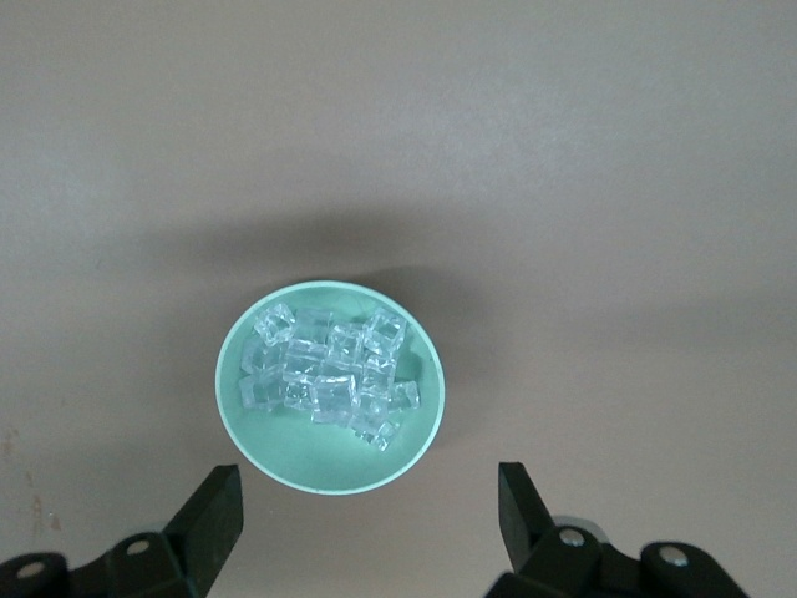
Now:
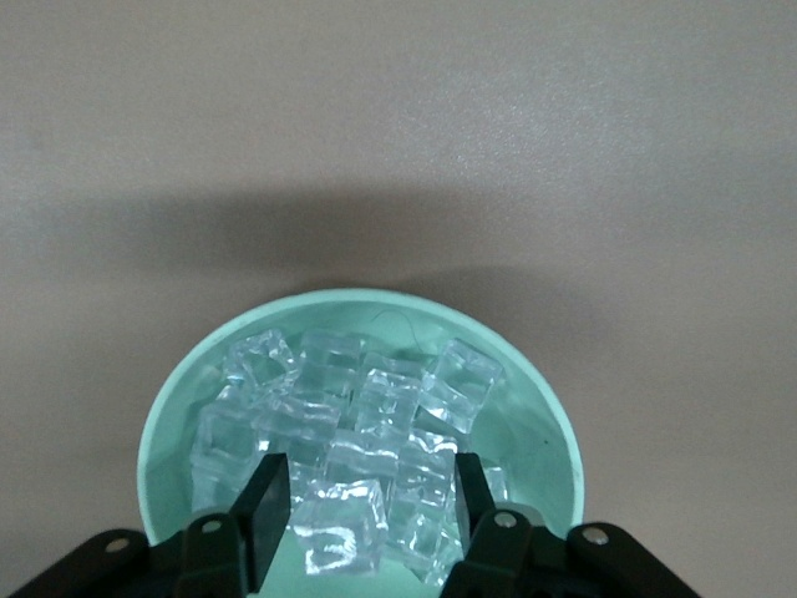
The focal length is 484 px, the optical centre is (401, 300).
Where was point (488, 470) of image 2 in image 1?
[407, 383]
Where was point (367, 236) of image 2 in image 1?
[335, 251]
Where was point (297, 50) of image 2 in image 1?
[293, 150]
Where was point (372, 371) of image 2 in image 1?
[336, 326]
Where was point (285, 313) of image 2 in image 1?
[290, 293]
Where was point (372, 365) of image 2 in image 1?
[337, 324]
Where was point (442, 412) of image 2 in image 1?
[377, 349]
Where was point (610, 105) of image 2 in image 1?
[467, 176]
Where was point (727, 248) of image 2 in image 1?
[541, 254]
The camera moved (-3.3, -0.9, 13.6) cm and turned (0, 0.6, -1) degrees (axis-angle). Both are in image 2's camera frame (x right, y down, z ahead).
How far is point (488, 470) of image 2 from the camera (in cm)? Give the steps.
Same point in image 1: (407, 383)
Lens distortion: small
Corrected for the turn = (407, 383) rotated by (0, -0.6, 1) degrees = (400, 383)
Disparity in x = 400 − 488 = -88 px
Pixels from centre = 400 − 401 = -1 px
Depth = (focal length × move right − pixels from centre × move ahead) / disparity = (484 × (-3.3) − (-1) × 13.6) / (-88) = (-1597.2 − (-13.6)) / (-88) = -1583.6 / (-88) = 18.0 cm
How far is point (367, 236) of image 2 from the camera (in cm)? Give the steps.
Same point in image 1: (335, 251)
Lens distortion: small
Corrected for the turn = (335, 251) rotated by (0, -0.6, 1) degrees = (331, 250)
Disparity in x = 331 − 367 = -36 px
Pixels from centre = 331 − 401 = -70 px
Depth = (focal length × move right − pixels from centre × move ahead) / disparity = (484 × (-3.3) − (-70) × 13.6) / (-36) = (-1597.2 − (-952)) / (-36) = -645.2 / (-36) = 17.9 cm
